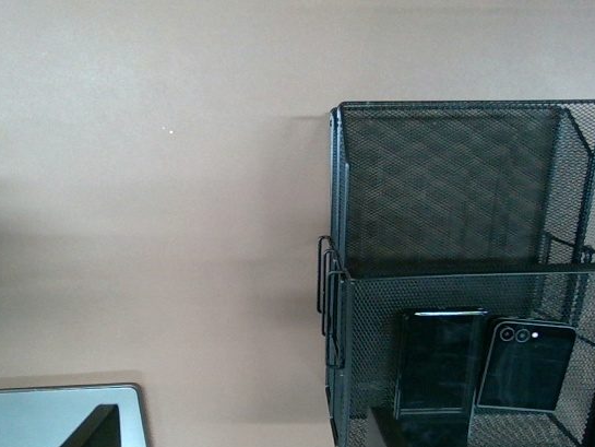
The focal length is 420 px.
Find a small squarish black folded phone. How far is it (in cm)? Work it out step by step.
Position in the image: (527, 367)
Opposite edges: (487, 357), (565, 376)
Apparent size = √((565 − 487)² + (376 − 357)²) = 80 px
True size ≈ 7.1 cm
Distance from the camera = focal length × true size / apparent size = 420 × 7.1 / 80 = 37.3 cm
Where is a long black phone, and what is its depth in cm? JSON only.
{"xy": [440, 367], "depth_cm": 36.5}
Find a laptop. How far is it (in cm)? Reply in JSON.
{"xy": [33, 442], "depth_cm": 53.7}
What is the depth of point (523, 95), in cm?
43.6
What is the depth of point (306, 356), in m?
0.514
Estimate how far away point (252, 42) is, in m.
0.421
